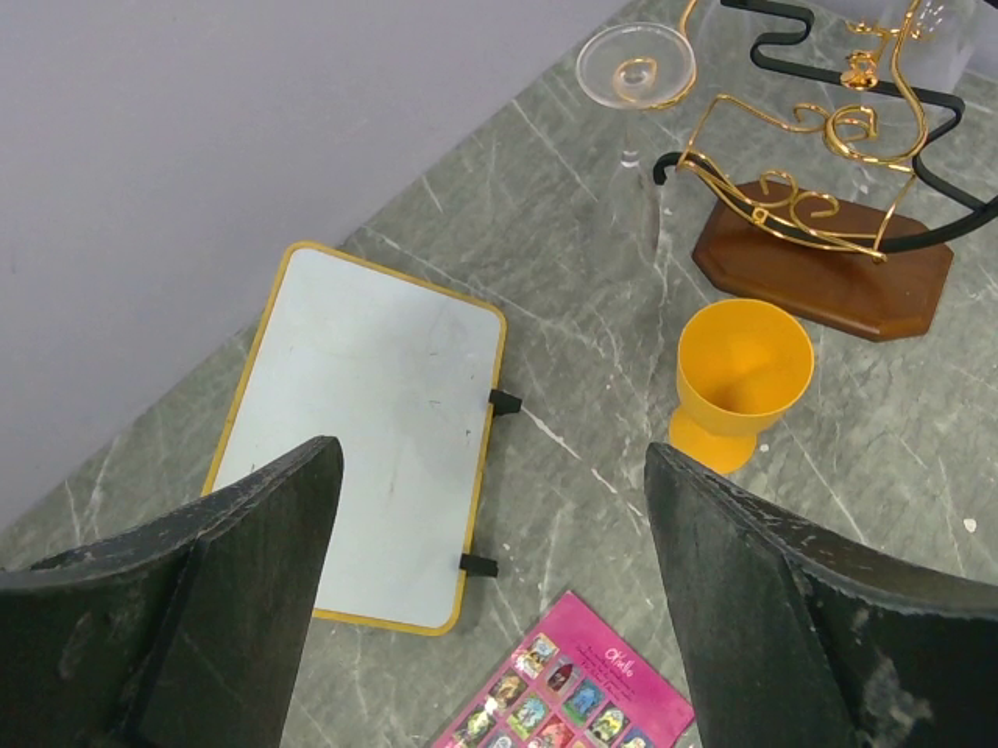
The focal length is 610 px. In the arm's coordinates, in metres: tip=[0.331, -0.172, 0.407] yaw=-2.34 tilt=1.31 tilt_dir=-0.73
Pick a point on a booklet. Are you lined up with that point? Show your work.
Booklet: pixel (573, 689)
Where the gripper would land if lowered vertically: (583, 602)
Error right in the image ≈ -0.010 m
Error up in the image ≈ -0.064 m
Image right, in the arm's axes = (cos(yaw), sin(yaw)) = (cos(-2.34), sin(-2.34)) = (-0.696, -0.718)
Image up, in the arm's axes = (-sin(yaw), cos(yaw)) = (0.718, -0.696)
Move = error right * image right + error up * image up = -0.010 * (-0.696, -0.718) + (-0.064) * (0.718, -0.696) = (-0.039, 0.052) m
Target = tip + move = (0.331, -0.172) + (-0.039, 0.052) = (0.292, -0.120) m
Length of the move = sqrt((-0.039)^2 + 0.052^2) = 0.065 m
Lined up (within 0.02 m)? 0.065 >= 0.02, so no
